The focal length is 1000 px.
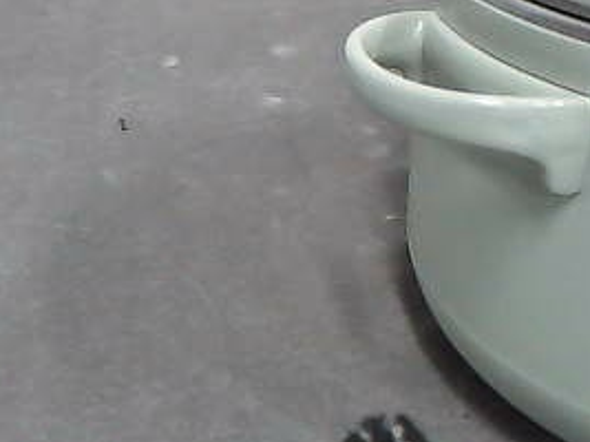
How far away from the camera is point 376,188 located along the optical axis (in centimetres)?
44.3

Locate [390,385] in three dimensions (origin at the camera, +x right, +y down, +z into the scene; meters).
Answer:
(0.031, 0.054, 0.326)

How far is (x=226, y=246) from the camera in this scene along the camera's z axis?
41.0cm

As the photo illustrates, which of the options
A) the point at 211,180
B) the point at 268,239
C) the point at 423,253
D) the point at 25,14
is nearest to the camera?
the point at 423,253

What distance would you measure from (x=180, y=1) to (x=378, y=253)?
35.1 centimetres

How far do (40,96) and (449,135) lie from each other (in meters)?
0.376

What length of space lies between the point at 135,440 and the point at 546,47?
17.4 centimetres

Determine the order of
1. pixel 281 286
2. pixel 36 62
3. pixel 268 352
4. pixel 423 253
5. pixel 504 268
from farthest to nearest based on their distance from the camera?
pixel 36 62 > pixel 281 286 > pixel 268 352 > pixel 423 253 > pixel 504 268

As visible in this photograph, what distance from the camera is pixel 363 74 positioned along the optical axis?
237mm

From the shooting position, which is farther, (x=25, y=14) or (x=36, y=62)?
(x=25, y=14)

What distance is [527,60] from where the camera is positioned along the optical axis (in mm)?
233

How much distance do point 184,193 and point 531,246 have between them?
0.750 ft

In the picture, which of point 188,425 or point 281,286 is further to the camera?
point 281,286

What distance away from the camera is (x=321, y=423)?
12.35 inches

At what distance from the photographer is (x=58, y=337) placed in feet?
1.187

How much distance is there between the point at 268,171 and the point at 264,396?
0.524 feet

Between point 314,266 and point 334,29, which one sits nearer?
point 314,266

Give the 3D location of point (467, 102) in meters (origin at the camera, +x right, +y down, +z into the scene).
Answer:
(0.038, -0.027, 0.222)

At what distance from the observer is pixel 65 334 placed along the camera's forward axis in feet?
1.191

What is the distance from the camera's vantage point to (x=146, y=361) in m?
0.347

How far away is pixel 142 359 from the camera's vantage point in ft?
1.144

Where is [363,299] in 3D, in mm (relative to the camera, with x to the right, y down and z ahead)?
(25, 29, 370)

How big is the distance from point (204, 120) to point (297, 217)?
4.54 inches
